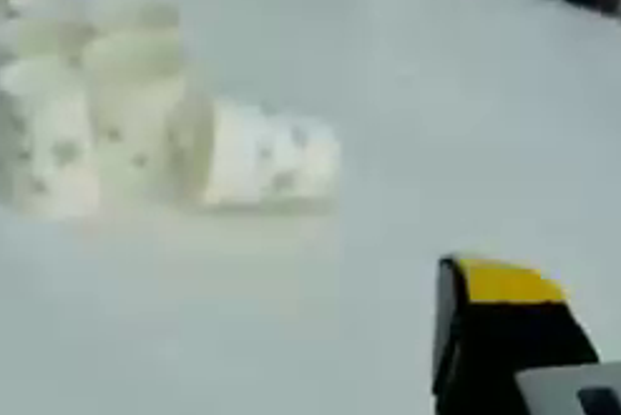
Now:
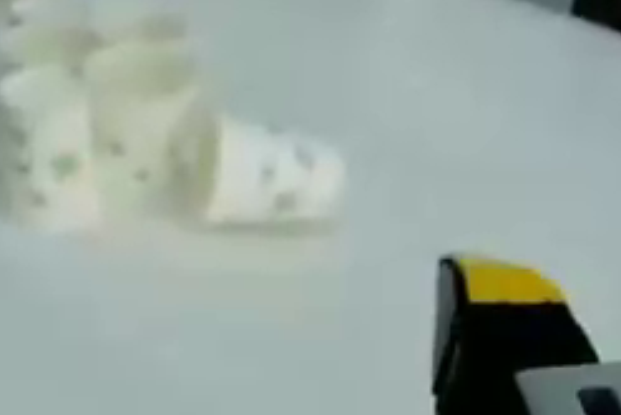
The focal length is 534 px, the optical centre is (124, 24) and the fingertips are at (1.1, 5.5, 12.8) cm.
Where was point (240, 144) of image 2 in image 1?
[236, 127]
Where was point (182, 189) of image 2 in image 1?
[179, 174]
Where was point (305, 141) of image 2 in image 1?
[300, 121]
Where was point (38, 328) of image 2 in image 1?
[41, 313]
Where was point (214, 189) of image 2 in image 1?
[211, 174]
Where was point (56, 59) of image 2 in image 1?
[53, 49]
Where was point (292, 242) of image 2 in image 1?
[289, 221]
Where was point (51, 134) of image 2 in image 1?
[50, 122]
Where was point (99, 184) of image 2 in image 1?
[98, 170]
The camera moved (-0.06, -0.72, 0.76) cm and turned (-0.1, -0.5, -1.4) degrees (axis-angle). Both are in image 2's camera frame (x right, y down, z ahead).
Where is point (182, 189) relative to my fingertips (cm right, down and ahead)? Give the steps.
Match in image 1: (179, 174)
Lens distortion: too large to triangulate
Estimated depth ≈ 34.6 cm
Right of the camera ≈ 3.9 cm
Down from the camera ≈ 11.1 cm
Offset = (right, down, depth) − fingertips = (3.9, 11.1, 34.6) − (1.1, 5.5, 12.8) = (2.8, 5.6, 21.8) cm
Would the fingertips close on that exact spot? no
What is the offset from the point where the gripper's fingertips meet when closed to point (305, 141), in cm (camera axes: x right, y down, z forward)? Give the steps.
Match in image 1: (300, 121)
Lens distortion: too large to triangulate
Estimated depth ≈ 30.8 cm
Right of the camera ≈ 11.1 cm
Down from the camera ≈ 7.2 cm
Offset = (right, down, depth) − fingertips = (11.1, 7.2, 30.8) − (1.1, 5.5, 12.8) = (10.0, 1.7, 18.0) cm
Would the fingertips close on that exact spot? no
